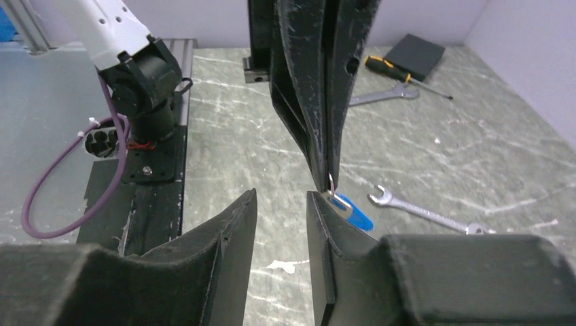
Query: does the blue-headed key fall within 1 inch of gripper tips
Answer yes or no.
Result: No.
